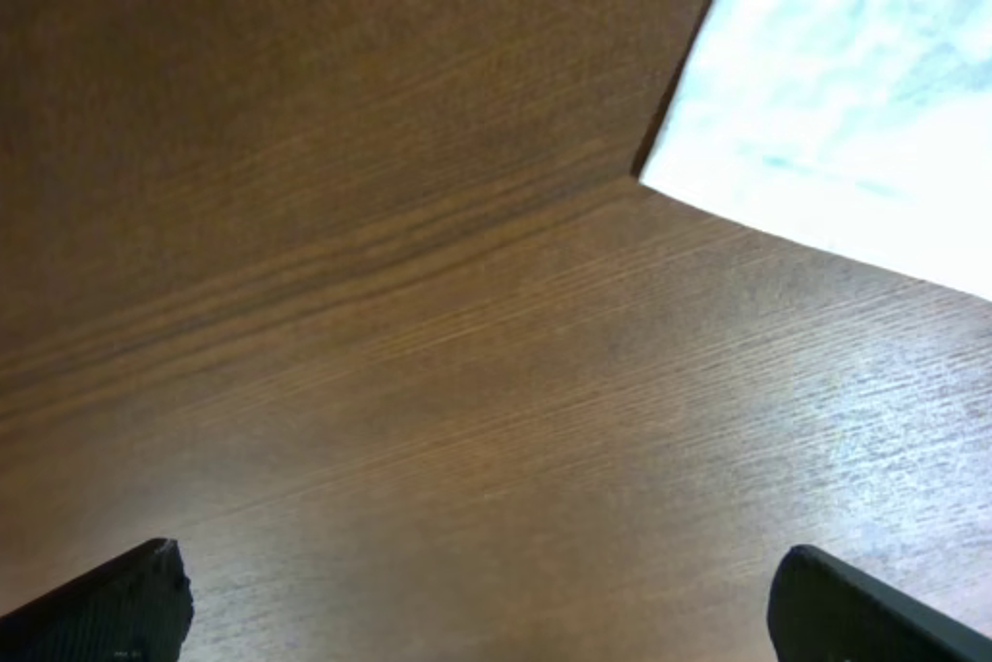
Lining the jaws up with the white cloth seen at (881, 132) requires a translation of 6 in right and 2 in up.
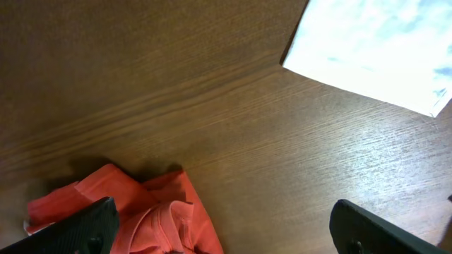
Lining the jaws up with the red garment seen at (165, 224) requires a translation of 2 in left and 5 in down.
